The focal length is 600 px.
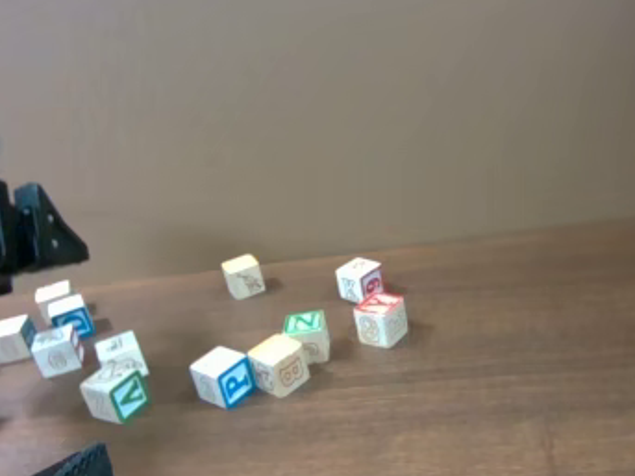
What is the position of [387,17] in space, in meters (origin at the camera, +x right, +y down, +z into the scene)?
(0.066, -0.200, 0.548)

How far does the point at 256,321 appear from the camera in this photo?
0.55 meters

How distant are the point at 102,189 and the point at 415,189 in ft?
1.07

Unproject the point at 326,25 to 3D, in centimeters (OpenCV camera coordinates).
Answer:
(1.1, -19.4, 55.9)

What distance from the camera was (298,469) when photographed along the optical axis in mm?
363

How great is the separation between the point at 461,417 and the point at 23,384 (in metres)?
0.37

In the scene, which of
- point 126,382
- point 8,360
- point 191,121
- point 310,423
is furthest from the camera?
point 191,121

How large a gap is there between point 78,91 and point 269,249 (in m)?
0.24

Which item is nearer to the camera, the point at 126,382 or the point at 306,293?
the point at 126,382

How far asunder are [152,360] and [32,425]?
0.318 feet

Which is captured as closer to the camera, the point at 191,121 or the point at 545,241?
the point at 545,241

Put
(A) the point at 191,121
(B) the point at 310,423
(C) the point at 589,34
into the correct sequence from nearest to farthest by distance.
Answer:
(B) the point at 310,423, (C) the point at 589,34, (A) the point at 191,121

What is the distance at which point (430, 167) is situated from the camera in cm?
59.9

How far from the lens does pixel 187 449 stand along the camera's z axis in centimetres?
40.4

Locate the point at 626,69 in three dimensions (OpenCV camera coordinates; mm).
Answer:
(289, -158, 531)

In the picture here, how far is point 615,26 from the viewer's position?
1.702 ft

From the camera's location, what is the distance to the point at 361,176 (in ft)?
2.02

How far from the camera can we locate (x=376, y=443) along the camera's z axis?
14.45 inches

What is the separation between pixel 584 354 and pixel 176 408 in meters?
0.29

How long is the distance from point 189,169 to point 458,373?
1.183 ft

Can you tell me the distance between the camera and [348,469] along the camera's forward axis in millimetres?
353

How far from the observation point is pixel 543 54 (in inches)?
21.20

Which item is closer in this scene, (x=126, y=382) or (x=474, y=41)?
(x=126, y=382)
